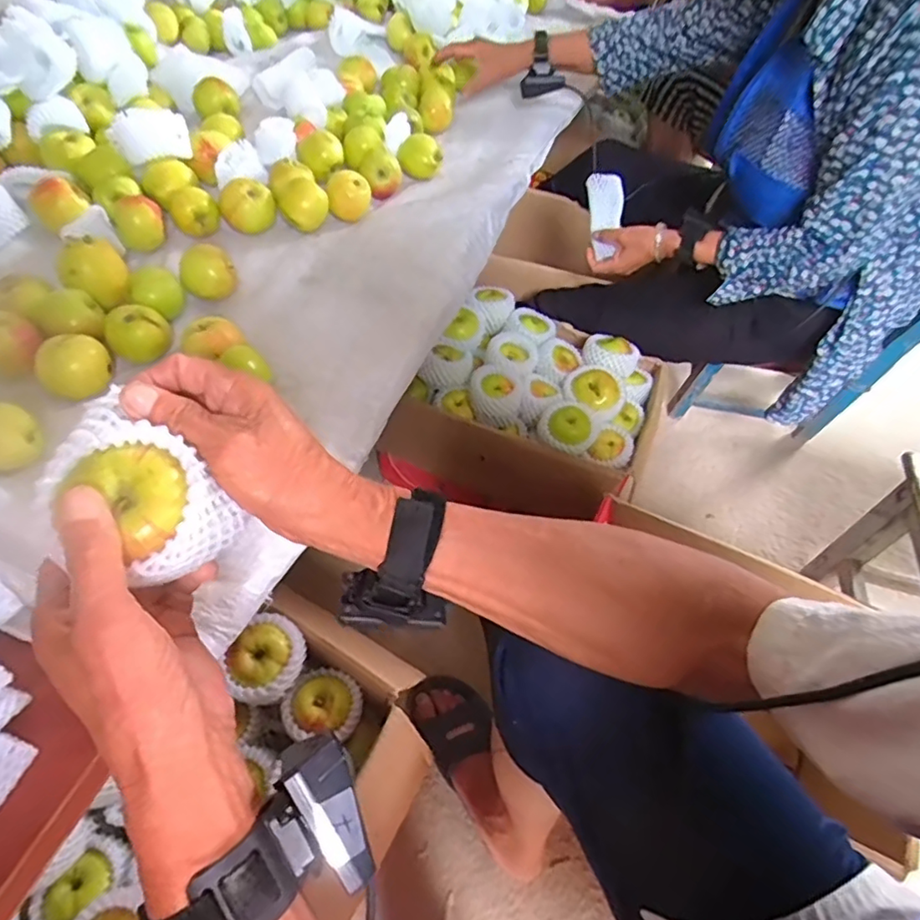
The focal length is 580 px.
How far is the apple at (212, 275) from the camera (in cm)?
68.3
